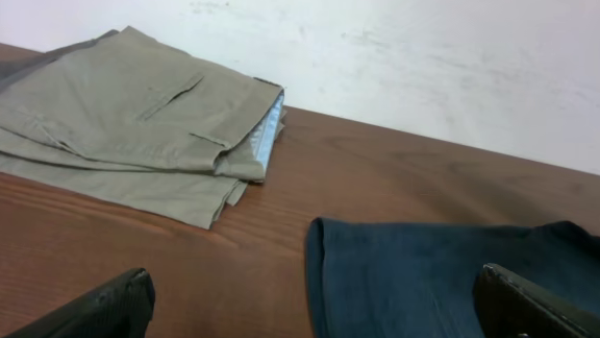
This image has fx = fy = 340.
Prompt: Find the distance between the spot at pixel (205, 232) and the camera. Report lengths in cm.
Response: 32.6 cm

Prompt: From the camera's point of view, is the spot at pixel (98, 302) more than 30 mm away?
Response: yes

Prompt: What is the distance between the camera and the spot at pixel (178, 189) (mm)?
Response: 351 mm

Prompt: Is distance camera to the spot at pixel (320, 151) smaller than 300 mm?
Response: no

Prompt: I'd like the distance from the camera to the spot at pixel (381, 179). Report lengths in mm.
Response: 466 mm

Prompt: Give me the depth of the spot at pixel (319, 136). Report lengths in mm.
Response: 535 mm

